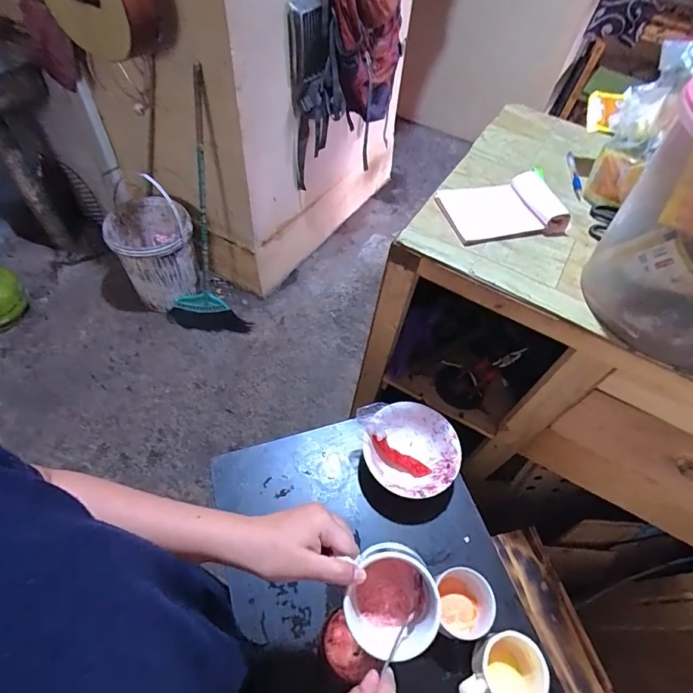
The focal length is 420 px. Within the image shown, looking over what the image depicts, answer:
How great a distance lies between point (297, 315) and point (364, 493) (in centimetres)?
111.0

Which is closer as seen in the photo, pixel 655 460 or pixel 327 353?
pixel 655 460

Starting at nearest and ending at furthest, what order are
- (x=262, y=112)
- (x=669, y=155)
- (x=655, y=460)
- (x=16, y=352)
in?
(x=669, y=155)
(x=655, y=460)
(x=262, y=112)
(x=16, y=352)

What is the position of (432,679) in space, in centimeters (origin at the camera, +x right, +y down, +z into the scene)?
(11.3, 44.0, 55.2)

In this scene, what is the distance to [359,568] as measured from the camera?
1.248 feet

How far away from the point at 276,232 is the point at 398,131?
4.452ft

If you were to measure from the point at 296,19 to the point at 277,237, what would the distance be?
26.45 inches

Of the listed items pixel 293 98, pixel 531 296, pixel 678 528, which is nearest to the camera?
pixel 531 296

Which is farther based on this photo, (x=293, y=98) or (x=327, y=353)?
(x=327, y=353)

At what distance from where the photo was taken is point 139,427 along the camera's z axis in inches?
55.81

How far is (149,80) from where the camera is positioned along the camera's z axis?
43.90 inches

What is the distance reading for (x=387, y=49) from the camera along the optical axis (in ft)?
4.397

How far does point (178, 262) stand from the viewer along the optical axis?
1476 millimetres

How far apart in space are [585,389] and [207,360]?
1.296m

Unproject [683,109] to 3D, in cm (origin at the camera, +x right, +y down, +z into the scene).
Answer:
(31.3, -22.0, 38.8)

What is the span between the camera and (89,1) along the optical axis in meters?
0.993

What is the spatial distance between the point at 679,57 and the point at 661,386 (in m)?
0.505

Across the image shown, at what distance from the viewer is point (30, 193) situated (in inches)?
62.47

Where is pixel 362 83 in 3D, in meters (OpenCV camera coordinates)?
(0.051, -0.842, 1.337)

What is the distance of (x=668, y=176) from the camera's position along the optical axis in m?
0.415

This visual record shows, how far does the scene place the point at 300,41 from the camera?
1.332m

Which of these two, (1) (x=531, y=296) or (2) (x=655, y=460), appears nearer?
(1) (x=531, y=296)

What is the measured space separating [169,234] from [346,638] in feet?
4.722
